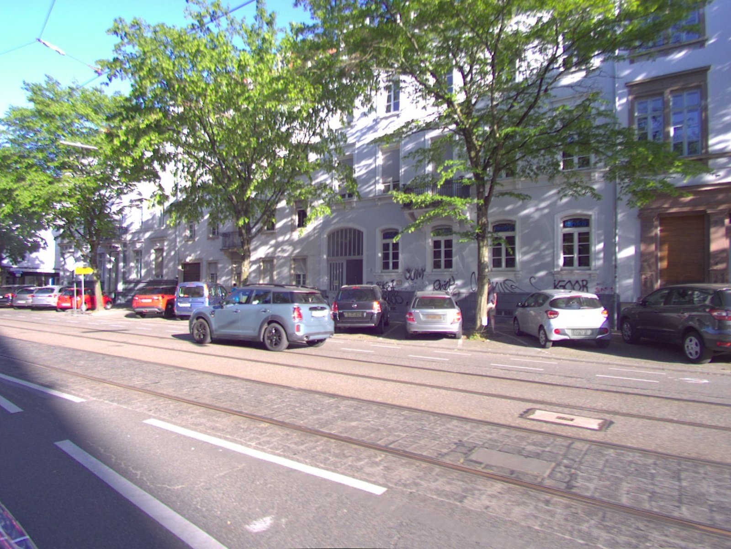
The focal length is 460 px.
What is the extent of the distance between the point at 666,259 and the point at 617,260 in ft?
4.88

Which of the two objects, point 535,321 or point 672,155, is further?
point 535,321

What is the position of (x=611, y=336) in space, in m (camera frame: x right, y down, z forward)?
(6.27, 1.54, 11.98)

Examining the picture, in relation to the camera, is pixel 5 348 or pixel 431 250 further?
pixel 431 250

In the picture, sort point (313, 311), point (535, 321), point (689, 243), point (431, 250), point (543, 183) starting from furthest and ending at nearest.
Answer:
point (431, 250)
point (543, 183)
point (689, 243)
point (535, 321)
point (313, 311)

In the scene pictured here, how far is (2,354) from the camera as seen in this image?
961cm

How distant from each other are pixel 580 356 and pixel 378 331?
6225mm

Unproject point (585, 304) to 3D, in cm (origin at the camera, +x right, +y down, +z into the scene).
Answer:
(572, 76, 1221)

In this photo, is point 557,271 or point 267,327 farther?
point 557,271

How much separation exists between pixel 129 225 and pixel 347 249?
19645 millimetres

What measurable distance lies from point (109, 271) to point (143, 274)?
4.63 meters

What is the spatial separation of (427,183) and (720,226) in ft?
34.3

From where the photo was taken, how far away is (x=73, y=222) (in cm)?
2543

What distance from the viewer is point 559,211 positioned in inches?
691

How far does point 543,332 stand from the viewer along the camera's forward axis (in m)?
12.6

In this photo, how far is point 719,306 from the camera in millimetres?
9860

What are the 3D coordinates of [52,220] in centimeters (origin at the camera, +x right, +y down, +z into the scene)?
(-2062, -344, 2906)

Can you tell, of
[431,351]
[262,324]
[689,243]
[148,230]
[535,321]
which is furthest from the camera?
[148,230]

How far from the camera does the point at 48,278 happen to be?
52283 mm

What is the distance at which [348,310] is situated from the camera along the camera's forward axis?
35.8ft

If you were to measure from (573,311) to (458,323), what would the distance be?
3129mm

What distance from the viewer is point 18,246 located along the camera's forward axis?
1357 inches

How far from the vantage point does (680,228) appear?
15.8 metres
